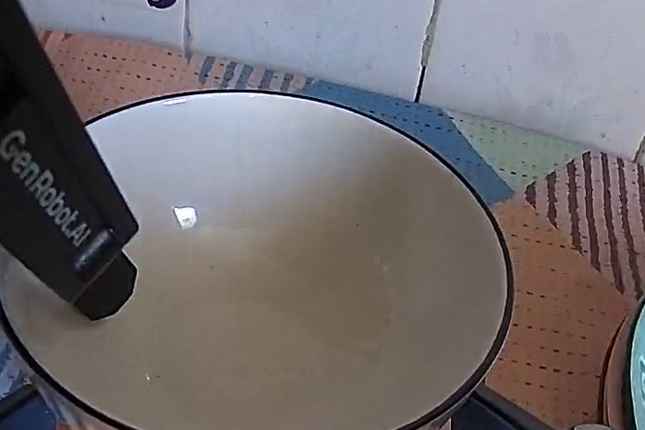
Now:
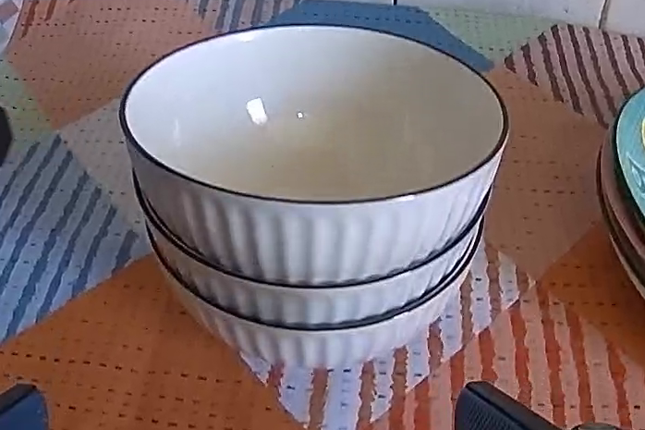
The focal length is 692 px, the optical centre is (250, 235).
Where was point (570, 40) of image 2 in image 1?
[601, 173]
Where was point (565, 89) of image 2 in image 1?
[586, 235]
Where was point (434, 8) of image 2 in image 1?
[459, 114]
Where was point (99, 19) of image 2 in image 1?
[91, 66]
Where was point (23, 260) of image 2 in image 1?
out of view
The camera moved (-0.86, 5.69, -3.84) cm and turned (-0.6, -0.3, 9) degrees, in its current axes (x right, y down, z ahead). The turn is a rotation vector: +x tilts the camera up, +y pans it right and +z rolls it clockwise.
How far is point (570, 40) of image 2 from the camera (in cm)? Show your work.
In image 1: (601, 173)
Lens distortion: too large to triangulate
Depth by eye ~ 41.5 cm
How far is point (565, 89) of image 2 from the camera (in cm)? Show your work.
In image 1: (586, 235)
Lens distortion: too large to triangulate
Depth by eye ~ 38.3 cm
